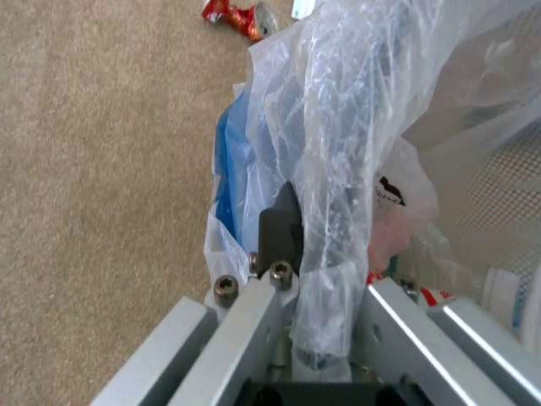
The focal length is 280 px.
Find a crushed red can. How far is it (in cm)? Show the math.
Pixel: (256, 23)
Edges: (205, 18), (276, 23)
Apparent span = sqrt((276 - 205)^2 + (23 - 18)^2) = 71 px
Physical span: about 12.2 cm
Depth = focal length * physical span / apparent span = 280 * 12.2 / 71 = 48.1 cm
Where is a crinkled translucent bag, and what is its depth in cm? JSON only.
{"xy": [341, 82], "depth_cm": 10.2}
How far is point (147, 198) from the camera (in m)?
0.36
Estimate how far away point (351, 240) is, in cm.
9.8
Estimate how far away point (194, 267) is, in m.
0.35
